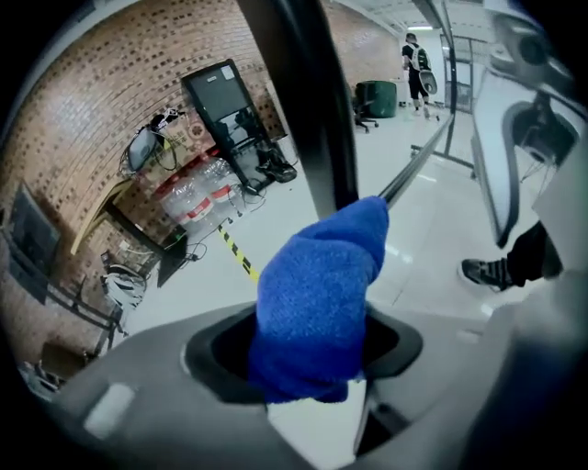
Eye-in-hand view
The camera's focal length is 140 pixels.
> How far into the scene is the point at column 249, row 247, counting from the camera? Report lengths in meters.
0.716m, roughly.
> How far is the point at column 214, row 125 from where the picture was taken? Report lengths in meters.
I'd say 0.645m.
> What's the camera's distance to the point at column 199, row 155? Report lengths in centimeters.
It's 69.2cm away.
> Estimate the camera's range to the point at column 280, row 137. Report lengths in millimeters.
Somewhere near 1090mm.
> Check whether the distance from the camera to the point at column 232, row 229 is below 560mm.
No
